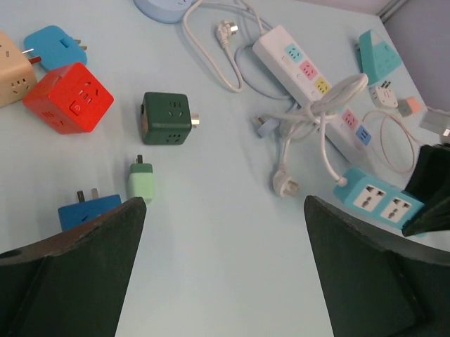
Does the red plug located at (69,98) fall short of being as far from the camera as the blue outlet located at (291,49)?
Answer:
yes
If the arm on the image's left takes whichever of the two is further left, which does it take, the blue outlet or the white plug located at (383,97)?
Answer:
the blue outlet
If this photo were flipped left-to-right, would the white plug located at (383,97) appear to the right or left of the blue outlet?
Answer:
left
